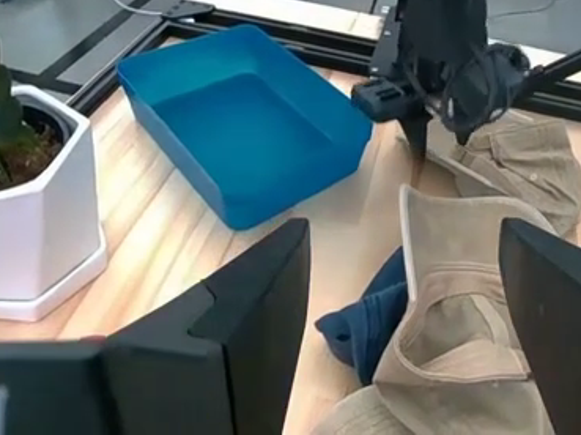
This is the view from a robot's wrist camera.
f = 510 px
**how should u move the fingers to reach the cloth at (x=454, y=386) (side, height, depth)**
4.9 cm right, 19.5 cm down, 16.0 cm forward.

